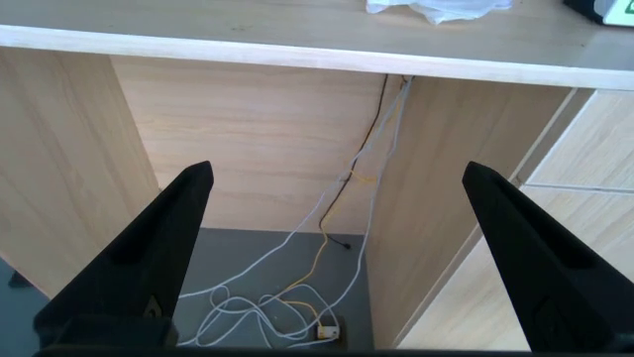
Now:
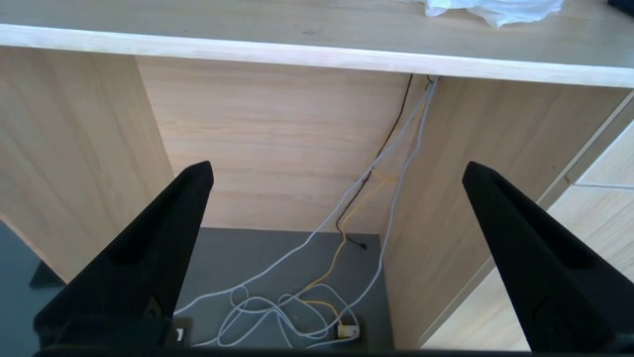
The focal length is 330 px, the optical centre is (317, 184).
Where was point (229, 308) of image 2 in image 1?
[209, 308]
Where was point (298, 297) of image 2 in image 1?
[279, 297]
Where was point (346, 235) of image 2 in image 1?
[327, 235]
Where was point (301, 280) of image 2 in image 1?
[283, 280]
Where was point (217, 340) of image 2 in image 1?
[195, 340]
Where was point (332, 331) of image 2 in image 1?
[311, 332]
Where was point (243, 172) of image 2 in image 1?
[223, 171]
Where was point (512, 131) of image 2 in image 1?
[474, 130]
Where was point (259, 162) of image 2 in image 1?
[238, 161]
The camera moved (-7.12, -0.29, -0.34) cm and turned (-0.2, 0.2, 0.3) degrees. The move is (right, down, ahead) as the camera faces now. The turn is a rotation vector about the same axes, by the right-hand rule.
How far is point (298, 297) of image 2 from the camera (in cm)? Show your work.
Match in image 1: (279, 297)
Lens distortion: small
With the camera's turn undone = (279, 297) rotated by (0.2, -0.2, -0.3) degrees = (278, 296)
Disparity in x = 278 - 298 = -20 px
Pixels from centre = 278 - 317 = -39 px
Depth = (focal length × move right - pixels from centre × move ahead) / disparity = (330 × (-7.12) - (-39) × (-0.34)) / (-20) = (-2349.6 - 13.26) / (-20) = -2362.86 / (-20) = 118.1 cm
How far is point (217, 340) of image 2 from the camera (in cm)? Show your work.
Match in image 1: (195, 340)
Lens distortion: small
With the camera's turn undone = (195, 340) rotated by (0.2, -0.2, -0.3) degrees = (195, 339)
Disparity in x = 195 - 217 = -22 px
Pixels from centre = 195 - 317 = -122 px
Depth = (focal length × move right - pixels from centre × move ahead) / disparity = (330 × (-7.12) - (-122) × (-0.34)) / (-22) = (-2349.6 - 41.48) / (-22) = -2391.08 / (-22) = 108.7 cm
